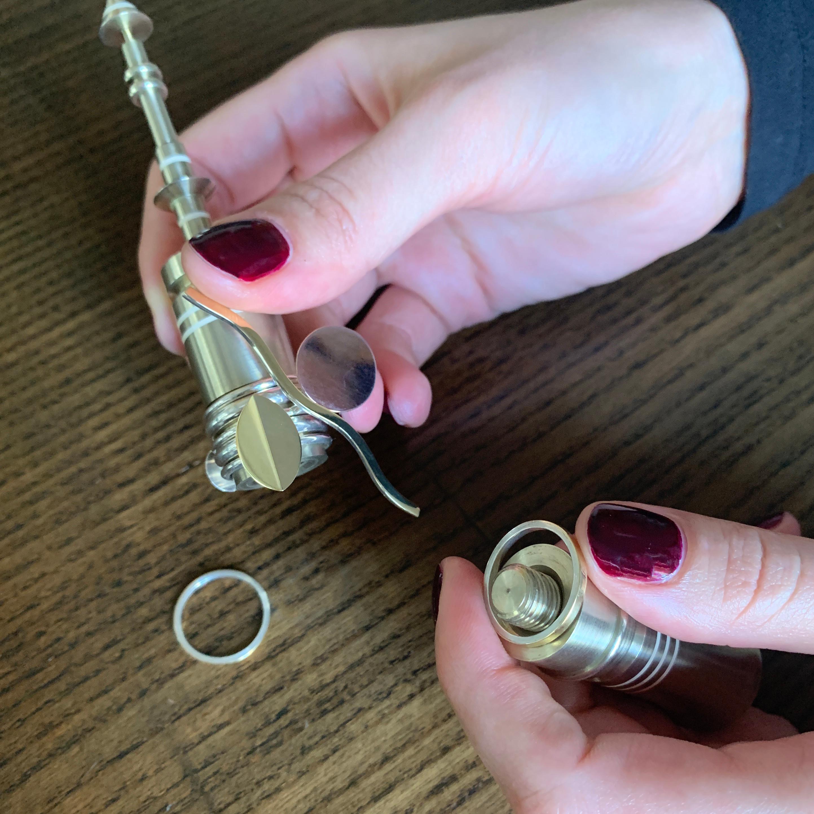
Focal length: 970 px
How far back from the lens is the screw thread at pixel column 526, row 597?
approx. 0.161 metres
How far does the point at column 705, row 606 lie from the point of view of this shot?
approx. 0.170 metres
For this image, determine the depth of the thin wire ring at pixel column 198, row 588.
approx. 0.203 metres
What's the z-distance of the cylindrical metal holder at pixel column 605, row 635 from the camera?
approx. 0.170 metres
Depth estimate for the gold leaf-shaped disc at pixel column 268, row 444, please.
approx. 0.170 metres
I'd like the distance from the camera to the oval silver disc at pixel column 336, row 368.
approx. 0.185 metres
